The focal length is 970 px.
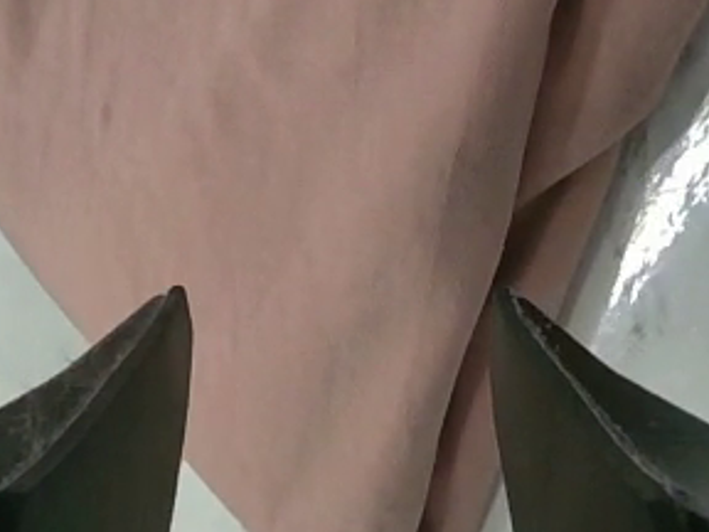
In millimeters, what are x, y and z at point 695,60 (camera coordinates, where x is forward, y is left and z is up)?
(161, -58, 35)

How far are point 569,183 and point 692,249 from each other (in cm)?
2.4

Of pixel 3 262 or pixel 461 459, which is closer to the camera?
pixel 461 459

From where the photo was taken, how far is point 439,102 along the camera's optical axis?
16.5 centimetres

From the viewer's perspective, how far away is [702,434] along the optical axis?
0.308 ft

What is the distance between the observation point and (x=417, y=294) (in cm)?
18.0

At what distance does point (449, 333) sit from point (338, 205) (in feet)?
0.111

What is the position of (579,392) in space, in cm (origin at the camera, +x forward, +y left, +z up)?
(10.5, -2.4, -1.3)

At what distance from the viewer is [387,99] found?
0.176 meters

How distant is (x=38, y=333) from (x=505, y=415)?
0.287 metres

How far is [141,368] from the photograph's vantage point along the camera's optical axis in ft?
0.378

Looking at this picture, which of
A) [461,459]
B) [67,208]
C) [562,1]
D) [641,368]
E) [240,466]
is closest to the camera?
[562,1]

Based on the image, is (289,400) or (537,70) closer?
(537,70)

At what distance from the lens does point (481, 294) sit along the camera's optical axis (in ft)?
0.581

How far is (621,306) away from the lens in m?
0.179

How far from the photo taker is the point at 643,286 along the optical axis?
17.5 centimetres

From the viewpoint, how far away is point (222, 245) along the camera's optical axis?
0.728ft

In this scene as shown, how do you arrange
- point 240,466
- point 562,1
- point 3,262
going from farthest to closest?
1. point 3,262
2. point 240,466
3. point 562,1

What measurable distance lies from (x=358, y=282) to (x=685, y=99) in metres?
0.070

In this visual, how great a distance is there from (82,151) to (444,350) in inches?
5.30

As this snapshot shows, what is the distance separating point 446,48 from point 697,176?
4.8 cm

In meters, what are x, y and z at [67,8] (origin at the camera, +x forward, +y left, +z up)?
(0.272, 0.083, 0.074)

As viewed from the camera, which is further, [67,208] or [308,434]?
[67,208]
